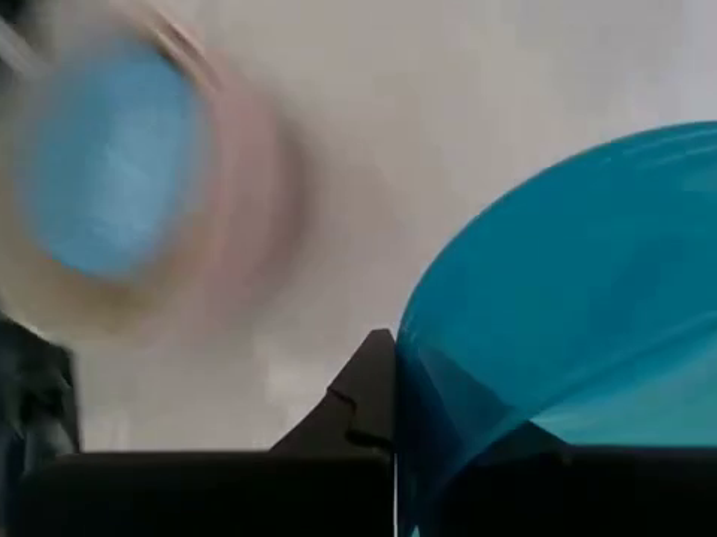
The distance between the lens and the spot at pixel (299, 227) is 308 mm.
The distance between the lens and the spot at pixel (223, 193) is 232 mm.
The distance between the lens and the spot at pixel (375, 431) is 63 mm.
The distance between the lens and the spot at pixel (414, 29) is 267 mm.
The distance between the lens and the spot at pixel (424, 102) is 262 mm.
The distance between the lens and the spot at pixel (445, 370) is 83 mm.
